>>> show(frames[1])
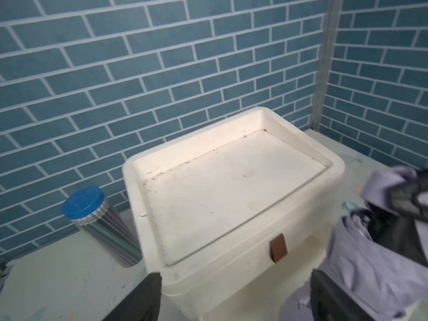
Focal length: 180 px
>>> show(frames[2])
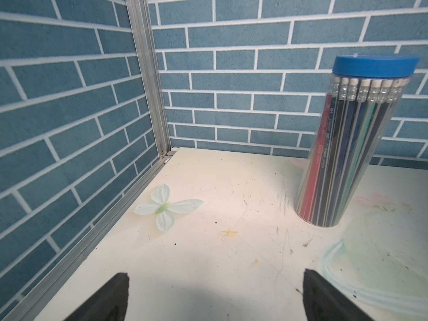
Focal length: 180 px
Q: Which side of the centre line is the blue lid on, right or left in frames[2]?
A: right
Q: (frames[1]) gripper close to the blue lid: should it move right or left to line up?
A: left
